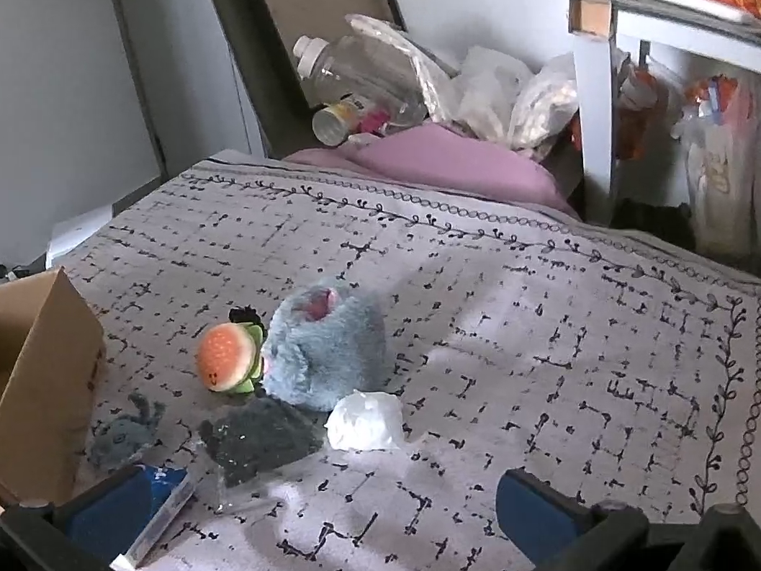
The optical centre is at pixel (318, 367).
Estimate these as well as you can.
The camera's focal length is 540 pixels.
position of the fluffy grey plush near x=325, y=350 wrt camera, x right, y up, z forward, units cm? [0.2, -0.5, 34.9]
